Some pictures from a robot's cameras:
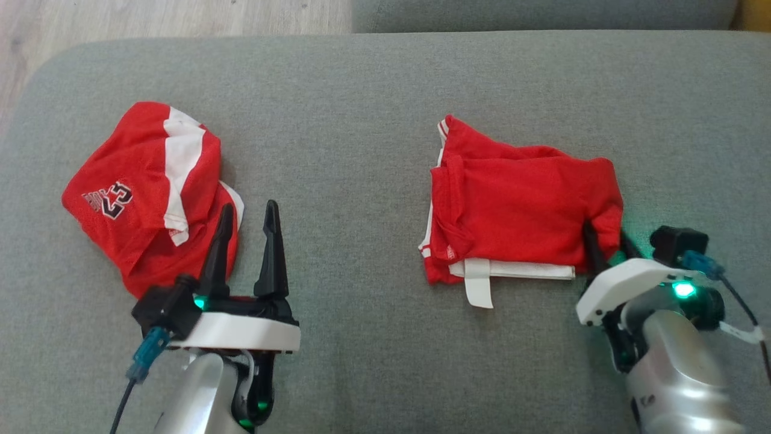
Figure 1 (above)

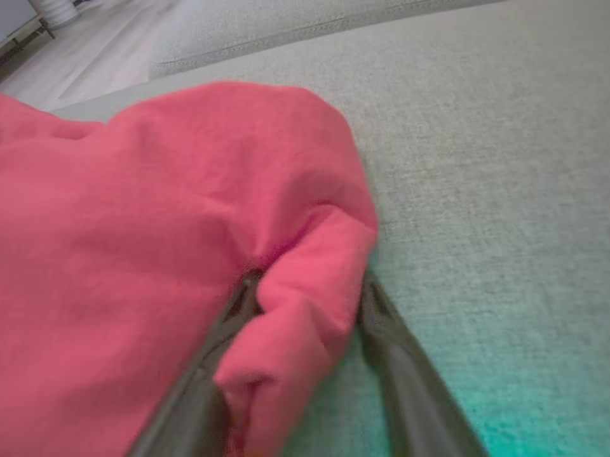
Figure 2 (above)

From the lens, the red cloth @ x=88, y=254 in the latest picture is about 3.3 inches away.
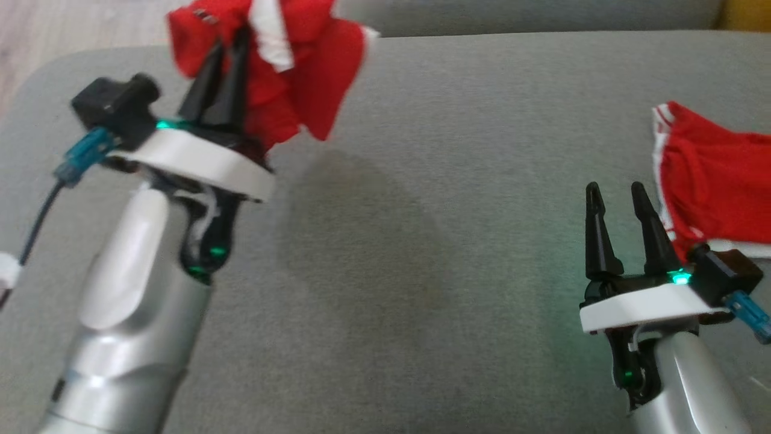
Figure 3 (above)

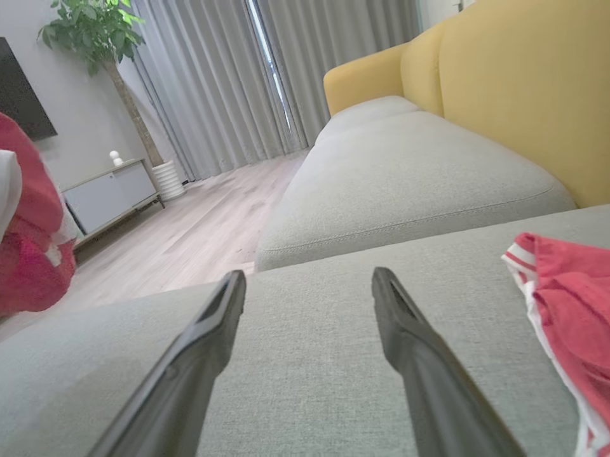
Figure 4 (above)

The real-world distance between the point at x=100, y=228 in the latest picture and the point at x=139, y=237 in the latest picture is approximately 11.0 inches.
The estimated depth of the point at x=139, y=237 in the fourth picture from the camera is 91.2 inches.
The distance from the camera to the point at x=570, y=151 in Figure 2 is 4.6 inches.
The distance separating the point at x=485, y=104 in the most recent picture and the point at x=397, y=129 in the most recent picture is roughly 10.9 inches.
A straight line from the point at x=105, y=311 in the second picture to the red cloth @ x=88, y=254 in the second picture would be 0.6 inches long.
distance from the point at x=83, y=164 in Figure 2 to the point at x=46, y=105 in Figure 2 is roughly 71.4 inches
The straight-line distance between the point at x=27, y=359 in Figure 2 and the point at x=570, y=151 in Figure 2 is 7.4 inches.
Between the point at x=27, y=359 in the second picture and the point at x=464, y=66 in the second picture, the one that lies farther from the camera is the point at x=464, y=66 in the second picture.
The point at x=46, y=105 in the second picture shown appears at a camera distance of 56.2 inches.
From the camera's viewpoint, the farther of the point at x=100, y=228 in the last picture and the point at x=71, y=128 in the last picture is the point at x=71, y=128 in the last picture.
